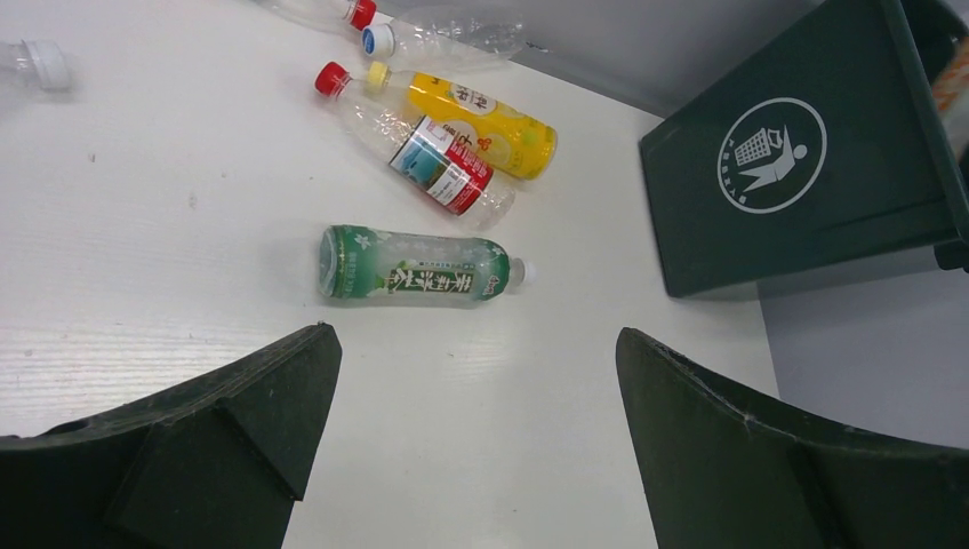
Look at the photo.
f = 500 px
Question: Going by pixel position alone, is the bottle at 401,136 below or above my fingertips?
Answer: above

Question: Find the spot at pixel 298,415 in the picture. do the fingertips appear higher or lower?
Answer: higher

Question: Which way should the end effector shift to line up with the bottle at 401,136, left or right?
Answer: left

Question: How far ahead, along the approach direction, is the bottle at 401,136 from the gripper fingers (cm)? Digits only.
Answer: 33.1

